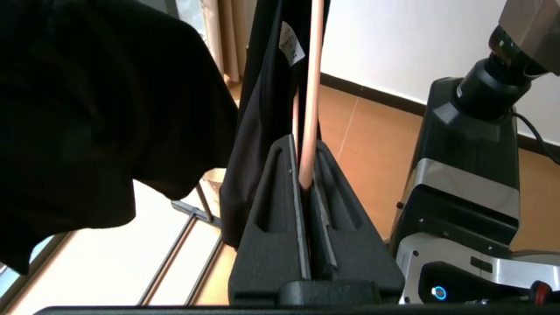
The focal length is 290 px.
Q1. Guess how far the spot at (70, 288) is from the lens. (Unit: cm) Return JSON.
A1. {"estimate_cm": 109.9}

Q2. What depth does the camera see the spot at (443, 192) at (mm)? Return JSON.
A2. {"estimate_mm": 416}

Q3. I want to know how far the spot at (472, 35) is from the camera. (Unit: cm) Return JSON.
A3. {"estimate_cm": 116.2}

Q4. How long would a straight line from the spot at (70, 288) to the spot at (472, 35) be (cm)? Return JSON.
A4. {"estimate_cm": 192.1}

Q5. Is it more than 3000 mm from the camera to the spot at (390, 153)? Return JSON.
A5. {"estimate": false}

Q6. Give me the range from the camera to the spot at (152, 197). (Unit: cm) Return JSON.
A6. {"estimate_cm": 132.7}

